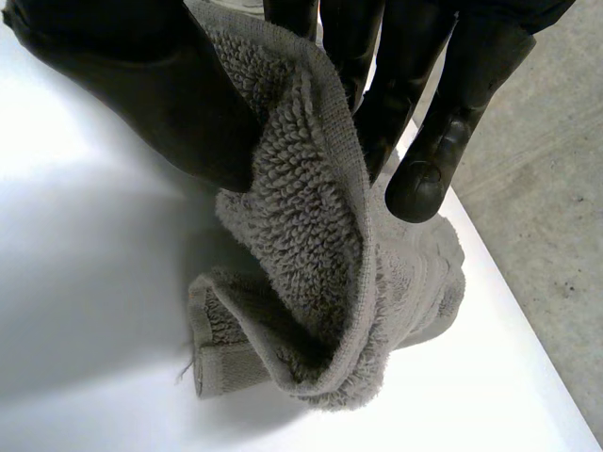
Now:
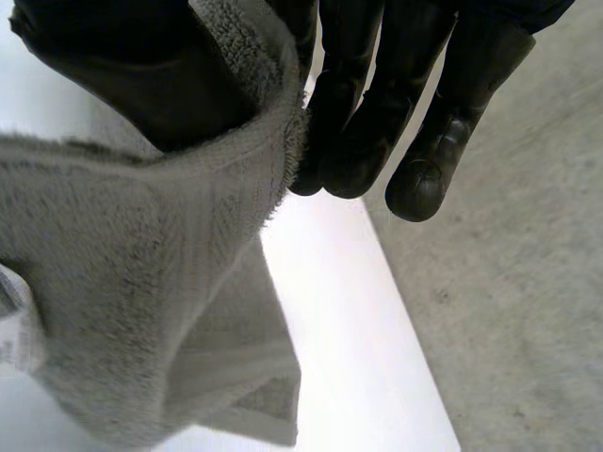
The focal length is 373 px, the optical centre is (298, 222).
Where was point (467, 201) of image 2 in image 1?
[592, 177]
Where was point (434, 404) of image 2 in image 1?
[575, 416]
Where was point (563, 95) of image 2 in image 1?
out of view
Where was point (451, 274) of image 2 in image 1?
[577, 263]
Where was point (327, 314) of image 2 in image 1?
[465, 322]
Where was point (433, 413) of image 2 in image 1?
[579, 428]
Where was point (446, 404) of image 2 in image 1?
[585, 414]
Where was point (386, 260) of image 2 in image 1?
[488, 251]
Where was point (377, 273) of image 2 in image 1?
[487, 267]
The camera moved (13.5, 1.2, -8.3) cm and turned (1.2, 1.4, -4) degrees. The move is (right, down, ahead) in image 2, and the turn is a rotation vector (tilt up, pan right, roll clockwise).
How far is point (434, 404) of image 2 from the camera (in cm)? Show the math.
In image 1: (575, 416)
Lens distortion: small
With the camera's turn undone = (575, 416) rotated by (-1.2, -1.4, 4) degrees = (550, 441)
Parallax in x = 550 - 434 = 116 px
Pixels from centre = 550 - 298 = 252 px
Depth = (focal length × move right - pixels from centre × move ahead) / parallax = (373 × 13.5 - 252 × (-8.3)) / 116 = (5035.5 - (-2091.6)) / 116 = 7127.1 / 116 = 61.4 cm
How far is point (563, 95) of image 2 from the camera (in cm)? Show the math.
In image 1: out of view, so can't triangulate
Estimated depth ≈ 57.1 cm
